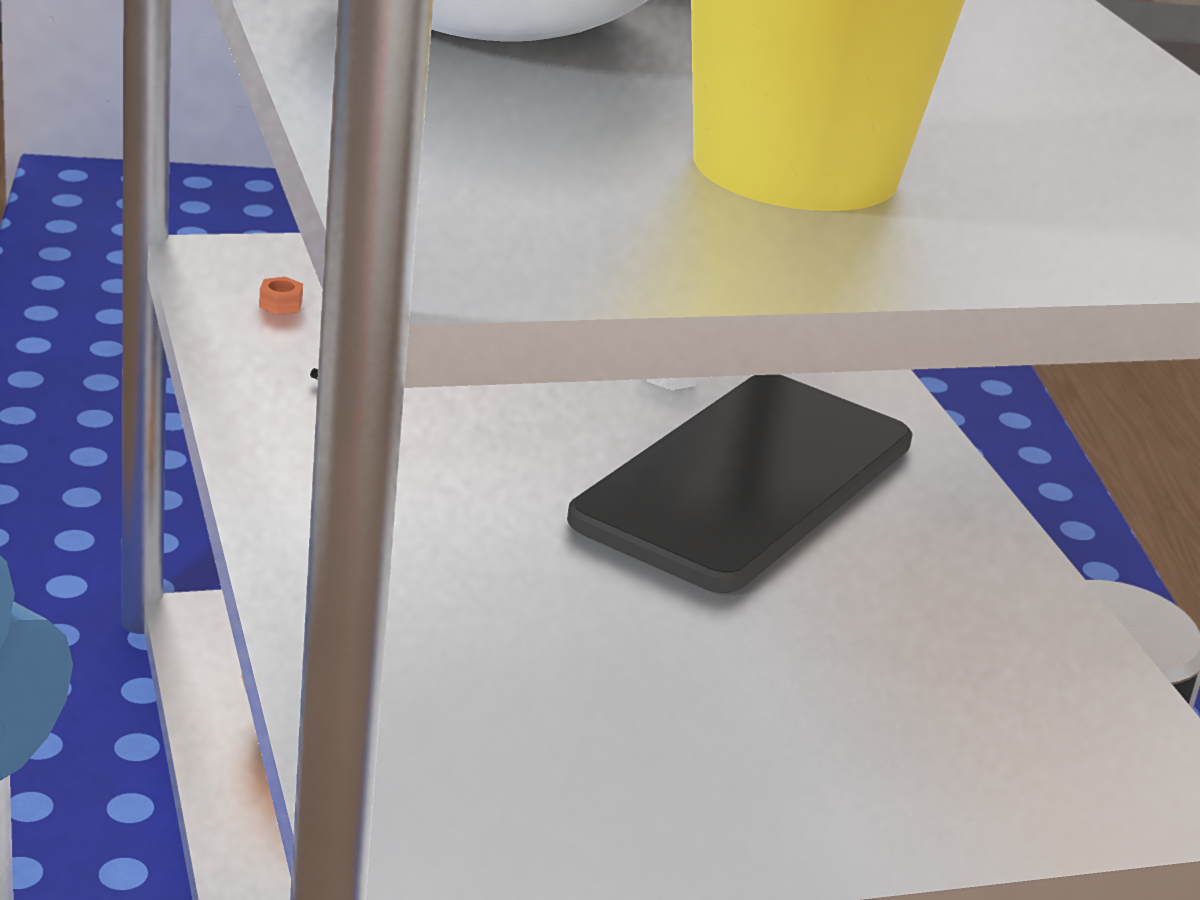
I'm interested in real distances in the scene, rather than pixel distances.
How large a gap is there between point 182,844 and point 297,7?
38.9 cm

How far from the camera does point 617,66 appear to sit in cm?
63.2

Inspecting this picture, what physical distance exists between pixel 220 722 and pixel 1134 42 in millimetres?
477

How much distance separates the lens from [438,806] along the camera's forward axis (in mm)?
620

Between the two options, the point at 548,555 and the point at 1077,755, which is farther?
the point at 548,555

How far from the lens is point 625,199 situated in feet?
1.80

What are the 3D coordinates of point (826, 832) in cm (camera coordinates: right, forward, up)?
(6.5, 62.9, -11.0)

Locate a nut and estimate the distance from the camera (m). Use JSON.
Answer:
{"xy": [281, 295], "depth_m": 0.870}

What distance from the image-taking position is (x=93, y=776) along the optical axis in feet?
3.02

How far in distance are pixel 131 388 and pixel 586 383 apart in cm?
22.1

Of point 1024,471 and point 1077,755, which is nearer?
point 1077,755

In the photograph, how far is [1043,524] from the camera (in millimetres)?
1193

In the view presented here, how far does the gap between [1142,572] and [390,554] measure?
744 millimetres

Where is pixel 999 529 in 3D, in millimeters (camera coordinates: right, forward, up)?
(144, 789, -29)

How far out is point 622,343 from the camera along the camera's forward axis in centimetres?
49.2

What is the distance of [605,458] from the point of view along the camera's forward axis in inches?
31.58

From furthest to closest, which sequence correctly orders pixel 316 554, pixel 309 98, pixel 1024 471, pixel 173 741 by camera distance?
pixel 1024 471 > pixel 173 741 > pixel 309 98 > pixel 316 554

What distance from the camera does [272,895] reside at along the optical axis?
847 millimetres
